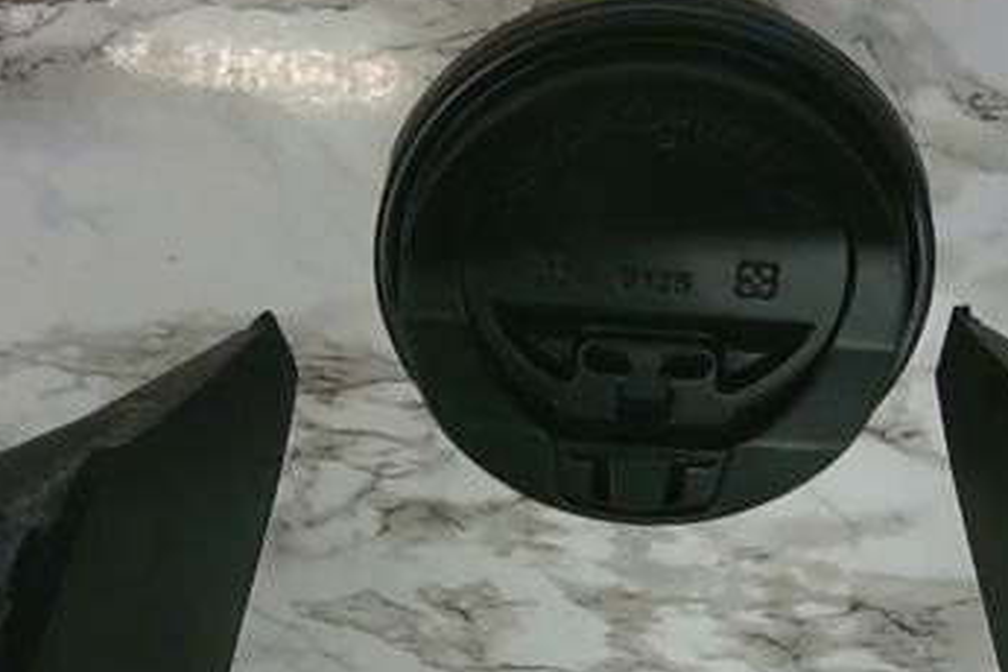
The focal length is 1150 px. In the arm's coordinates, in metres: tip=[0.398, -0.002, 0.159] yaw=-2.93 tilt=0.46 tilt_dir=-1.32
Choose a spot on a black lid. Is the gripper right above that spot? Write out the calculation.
Black lid: at (655, 217)
Spot straight below the gripper: (622, 256)
Offset right in the image ≈ 0.004 m
Offset up in the image ≈ 0.006 m
Image right, in the arm's axes = (cos(yaw), sin(yaw)) = (cos(-2.93), sin(-2.93)) = (-0.978, -0.210)
Image up, in the arm's axes = (-sin(yaw), cos(yaw)) = (0.210, -0.978)
Move = offset right * image right + offset up * image up = 0.004 * (-0.978, -0.210) + 0.006 * (0.210, -0.978) = (-0.003, -0.007) m
New position = tip + move = (0.398, -0.002) + (-0.003, -0.007) = (0.395, -0.009) m
Distance to move = sqrt((-0.003)^2 + (-0.007)^2) = 0.008 m
Lined up (within 0.02 m)? 0.008 < 0.02, so yes
